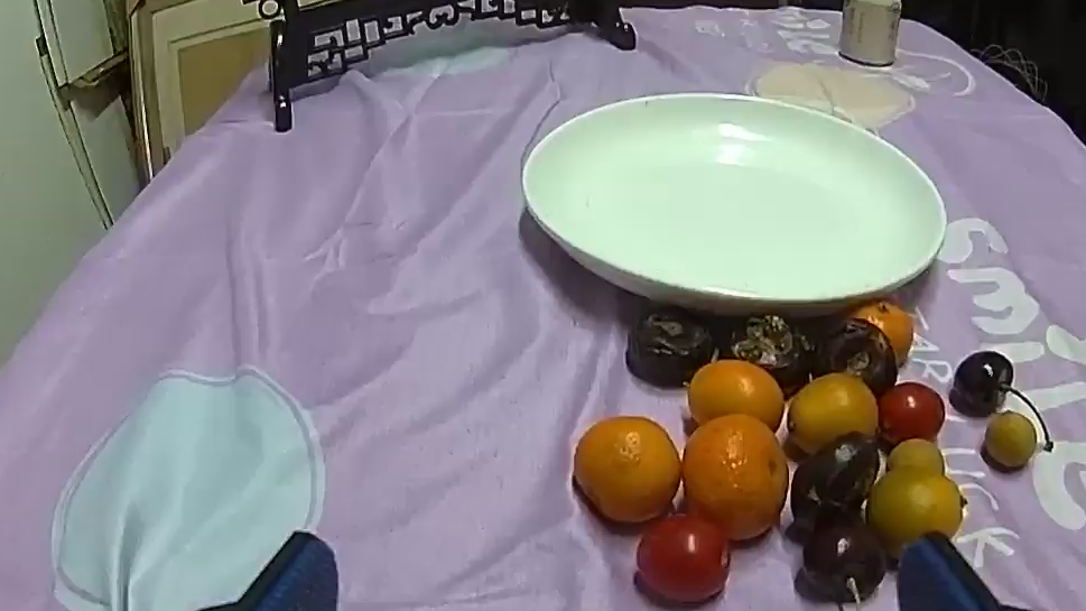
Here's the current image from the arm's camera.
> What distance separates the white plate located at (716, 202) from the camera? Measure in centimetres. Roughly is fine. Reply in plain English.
The range from the camera to the white plate located at (716, 202) is 43 centimetres.
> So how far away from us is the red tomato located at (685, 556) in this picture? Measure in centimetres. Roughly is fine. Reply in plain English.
In this image, the depth of the red tomato located at (685, 556) is roughly 22 centimetres.
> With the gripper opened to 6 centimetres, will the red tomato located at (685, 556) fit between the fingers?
Yes.
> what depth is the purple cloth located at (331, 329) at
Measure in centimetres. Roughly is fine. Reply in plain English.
From where the picture was taken, the purple cloth located at (331, 329) is about 34 centimetres away.
